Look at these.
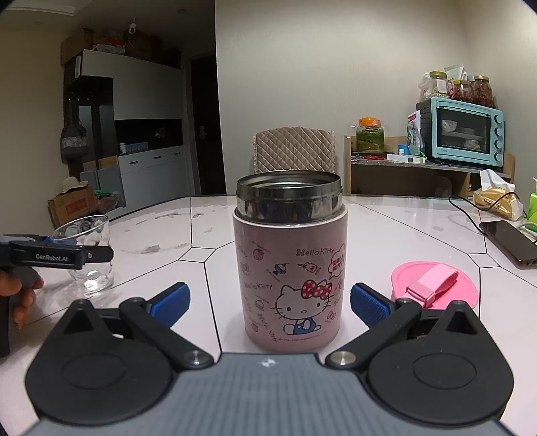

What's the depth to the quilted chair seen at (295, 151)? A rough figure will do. 1240 mm
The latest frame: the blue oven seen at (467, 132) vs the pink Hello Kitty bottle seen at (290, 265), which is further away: the blue oven
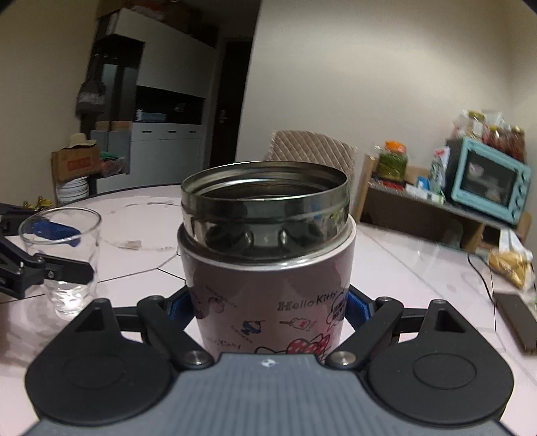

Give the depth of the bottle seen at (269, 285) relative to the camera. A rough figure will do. 74 mm
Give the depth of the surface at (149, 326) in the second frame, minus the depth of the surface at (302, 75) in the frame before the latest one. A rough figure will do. -1142 mm
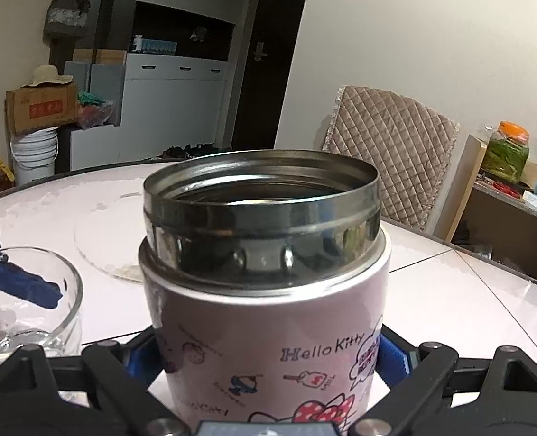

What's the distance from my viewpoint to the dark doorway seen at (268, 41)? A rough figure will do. 2849 mm
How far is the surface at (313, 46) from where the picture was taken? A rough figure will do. 1275 mm
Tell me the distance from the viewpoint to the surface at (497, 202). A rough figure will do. 1073 mm
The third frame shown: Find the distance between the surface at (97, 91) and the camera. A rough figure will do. 2060 mm
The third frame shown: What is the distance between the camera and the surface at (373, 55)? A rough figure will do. 1183 mm
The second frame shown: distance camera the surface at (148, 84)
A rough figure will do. 1913 mm
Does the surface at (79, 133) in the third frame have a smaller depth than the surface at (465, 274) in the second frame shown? nope
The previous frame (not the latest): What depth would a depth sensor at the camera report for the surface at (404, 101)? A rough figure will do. 1051 mm
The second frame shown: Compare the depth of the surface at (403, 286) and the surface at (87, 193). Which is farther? the surface at (87, 193)
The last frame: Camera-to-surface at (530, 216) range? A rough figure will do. 1029 mm
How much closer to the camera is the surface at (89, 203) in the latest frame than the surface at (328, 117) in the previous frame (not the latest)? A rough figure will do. 800 mm
